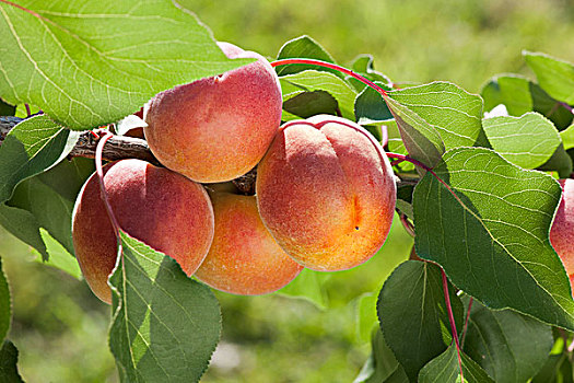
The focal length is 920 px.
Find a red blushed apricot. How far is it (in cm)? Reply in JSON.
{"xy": [326, 193], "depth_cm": 30.4}
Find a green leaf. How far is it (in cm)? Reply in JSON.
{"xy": [446, 112], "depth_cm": 33.2}
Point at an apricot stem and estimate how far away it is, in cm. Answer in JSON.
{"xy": [331, 67], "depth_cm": 34.2}
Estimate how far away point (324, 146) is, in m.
0.310
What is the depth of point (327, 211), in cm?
30.5
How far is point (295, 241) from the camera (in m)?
0.311
